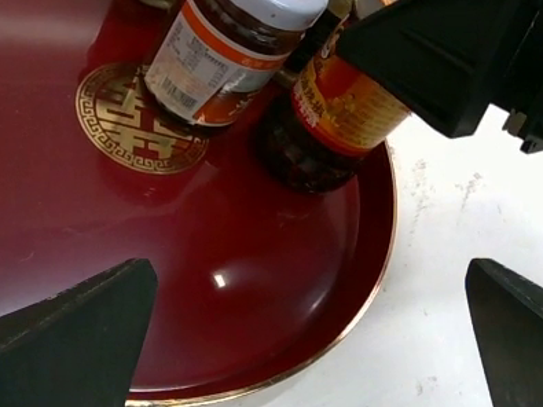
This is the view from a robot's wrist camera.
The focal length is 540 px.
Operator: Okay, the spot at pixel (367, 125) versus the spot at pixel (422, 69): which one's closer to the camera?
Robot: The closer one is the spot at pixel (422, 69).
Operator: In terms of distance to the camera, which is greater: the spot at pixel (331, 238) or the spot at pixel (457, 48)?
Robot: The spot at pixel (331, 238) sits farther back.
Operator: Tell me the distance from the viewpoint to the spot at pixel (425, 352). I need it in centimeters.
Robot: The camera is 31.2 cm from the spot at pixel (425, 352).
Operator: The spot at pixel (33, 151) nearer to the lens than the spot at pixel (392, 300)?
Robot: Yes.
